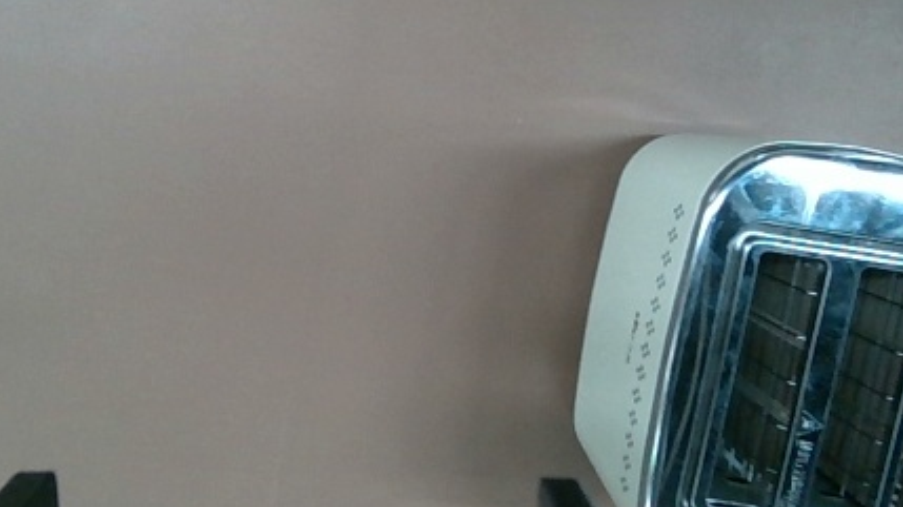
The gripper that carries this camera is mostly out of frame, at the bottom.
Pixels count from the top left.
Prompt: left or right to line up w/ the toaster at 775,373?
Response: Right

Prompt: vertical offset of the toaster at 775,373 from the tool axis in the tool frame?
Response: Down: 6.6cm

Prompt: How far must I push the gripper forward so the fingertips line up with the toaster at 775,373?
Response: About 26.5cm

